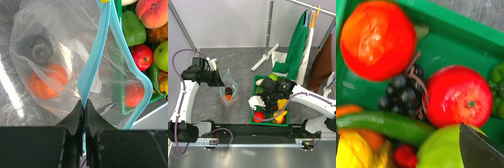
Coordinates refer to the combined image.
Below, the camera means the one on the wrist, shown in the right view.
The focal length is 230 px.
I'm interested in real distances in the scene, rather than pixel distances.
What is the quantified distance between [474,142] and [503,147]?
0.018 metres

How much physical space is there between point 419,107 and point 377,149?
0.067 m

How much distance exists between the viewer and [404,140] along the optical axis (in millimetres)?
243

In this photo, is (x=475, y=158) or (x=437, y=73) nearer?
(x=475, y=158)

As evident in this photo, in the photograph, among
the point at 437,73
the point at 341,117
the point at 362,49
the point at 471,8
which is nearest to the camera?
the point at 362,49

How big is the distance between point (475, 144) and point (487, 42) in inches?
5.82

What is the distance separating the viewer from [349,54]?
21.4cm

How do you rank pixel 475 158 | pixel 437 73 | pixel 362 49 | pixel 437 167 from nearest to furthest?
pixel 475 158 < pixel 437 167 < pixel 362 49 < pixel 437 73

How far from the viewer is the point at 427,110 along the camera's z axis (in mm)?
250

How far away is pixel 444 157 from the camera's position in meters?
0.184

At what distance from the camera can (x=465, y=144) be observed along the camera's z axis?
0.137 metres

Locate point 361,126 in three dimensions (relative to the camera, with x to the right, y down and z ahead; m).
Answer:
(-0.061, 0.044, 0.230)

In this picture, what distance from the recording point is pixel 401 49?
0.218 m

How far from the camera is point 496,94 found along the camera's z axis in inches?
10.69

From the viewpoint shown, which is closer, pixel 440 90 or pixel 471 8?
pixel 440 90

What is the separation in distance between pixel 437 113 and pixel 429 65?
7.3cm

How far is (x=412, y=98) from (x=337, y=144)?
112mm

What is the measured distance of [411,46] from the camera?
0.227 m

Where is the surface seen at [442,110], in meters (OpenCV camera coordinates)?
(0.023, 0.028, 0.238)

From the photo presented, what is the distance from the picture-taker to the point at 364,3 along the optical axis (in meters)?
0.217

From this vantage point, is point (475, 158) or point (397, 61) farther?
point (397, 61)

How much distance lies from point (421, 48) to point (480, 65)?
0.254 ft

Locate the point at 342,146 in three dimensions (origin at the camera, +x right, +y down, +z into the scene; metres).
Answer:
(-0.073, 0.059, 0.204)
